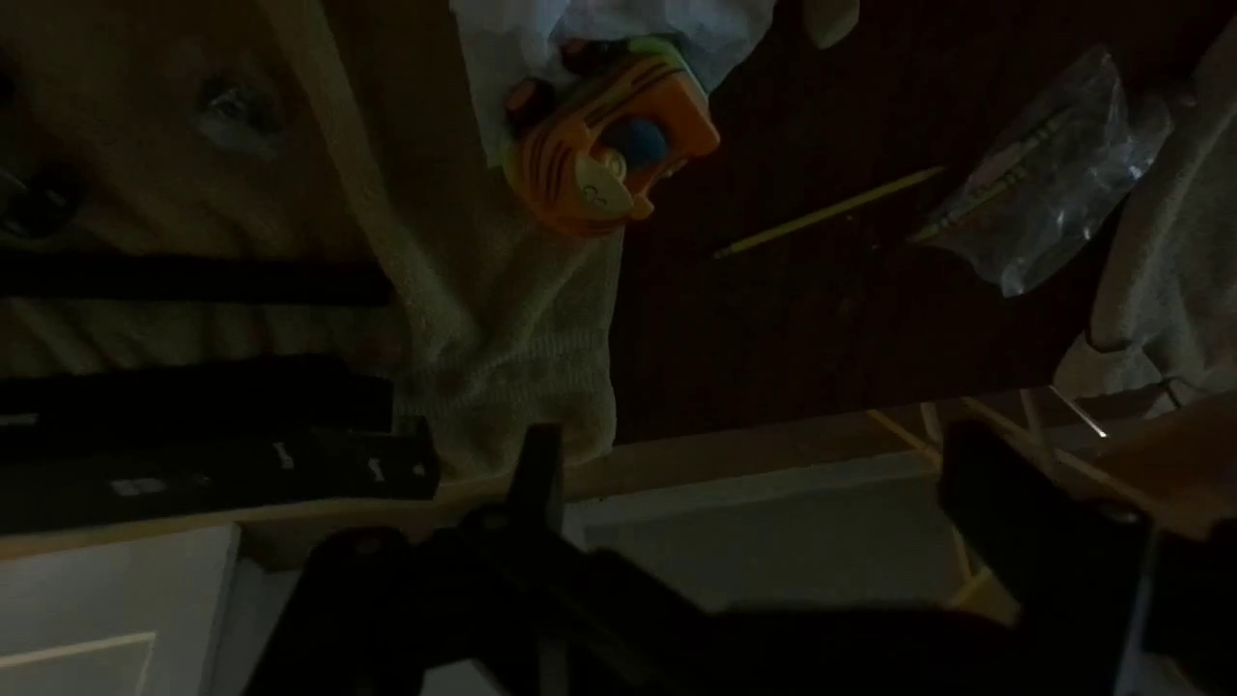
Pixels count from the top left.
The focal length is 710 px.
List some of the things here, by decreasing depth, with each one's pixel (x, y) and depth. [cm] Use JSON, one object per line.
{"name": "beige towel", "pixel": [1165, 309], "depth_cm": 64.1}
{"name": "beige towel", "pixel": [498, 327], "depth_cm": 49.8}
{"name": "clear plastic bag", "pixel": [1050, 180], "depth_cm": 49.1}
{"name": "black bar", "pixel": [210, 476], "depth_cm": 46.4}
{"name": "black bar", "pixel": [54, 418], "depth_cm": 44.5}
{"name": "black bar", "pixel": [153, 277], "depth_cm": 41.5}
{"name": "orange tiger toy car", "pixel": [588, 164], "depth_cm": 36.8}
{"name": "clear plastic bag", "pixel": [236, 105], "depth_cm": 36.1}

